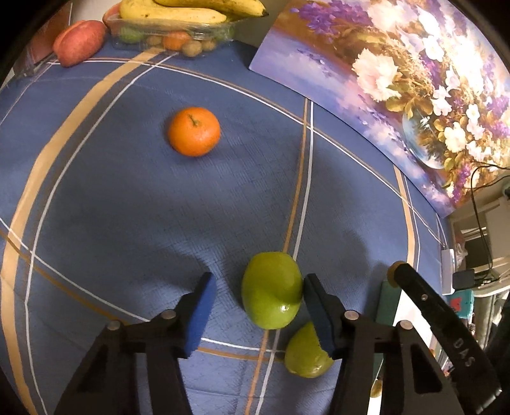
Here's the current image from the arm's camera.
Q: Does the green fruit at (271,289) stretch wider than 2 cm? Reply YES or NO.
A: YES
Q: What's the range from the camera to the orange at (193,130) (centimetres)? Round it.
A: 12
